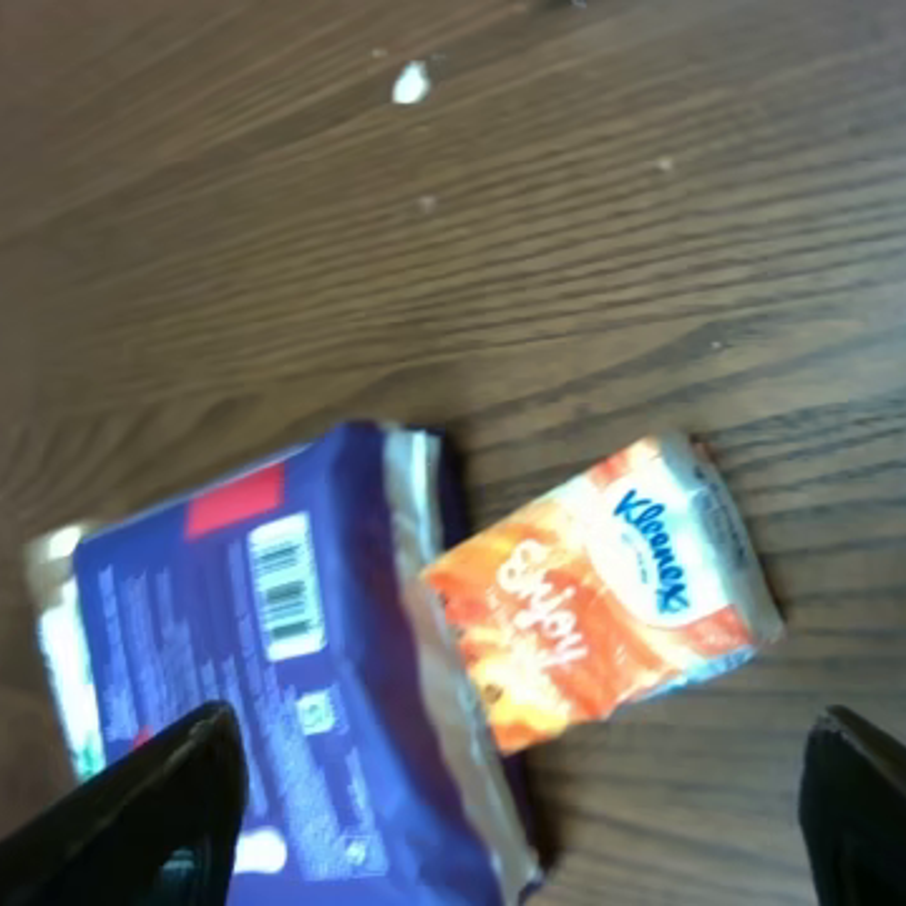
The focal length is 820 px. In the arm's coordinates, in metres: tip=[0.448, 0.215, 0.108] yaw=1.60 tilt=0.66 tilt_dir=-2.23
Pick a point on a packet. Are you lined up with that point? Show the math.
Packet: at (607, 600)
Spot straight below the gripper: (742, 604)
Gap right in the image ~ -0.030 m
Gap up in the image ~ -0.002 m
Image right, in the arm's axes = (cos(yaw), sin(yaw)) = (cos(1.60), sin(1.60)) = (-0.029, 1.000)
Image up, in the arm's axes = (-sin(yaw), cos(yaw)) = (-1.000, -0.029)
Move = gap right * image right + gap up * image up = -0.030 * (-0.029, 1.000) + (-0.002) * (-1.000, -0.029) = (0.003, -0.030) m
Target = tip + move = (0.448, 0.215) + (0.003, -0.030) = (0.451, 0.185) m
Length of the move = sqrt(0.003**2 + (-0.030)**2) = 0.030 m
Lined up (within 0.02 m)? 0.030 >= 0.02, so no
